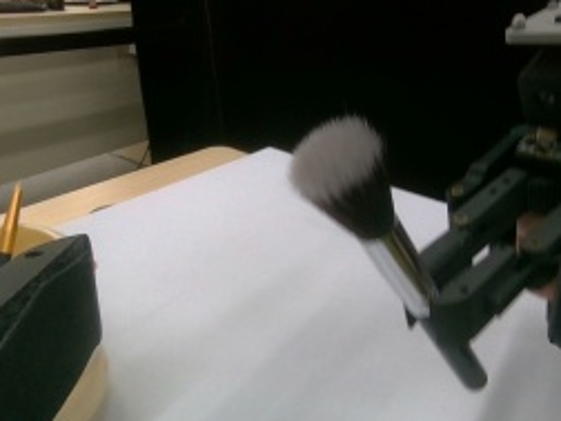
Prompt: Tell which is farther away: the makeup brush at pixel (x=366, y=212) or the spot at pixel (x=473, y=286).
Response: Looking at the makeup brush at pixel (x=366, y=212) and the spot at pixel (x=473, y=286), the one further back is the spot at pixel (x=473, y=286).

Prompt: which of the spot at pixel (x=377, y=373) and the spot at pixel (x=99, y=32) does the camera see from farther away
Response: Looking at the spot at pixel (x=377, y=373) and the spot at pixel (x=99, y=32), the one further back is the spot at pixel (x=99, y=32).

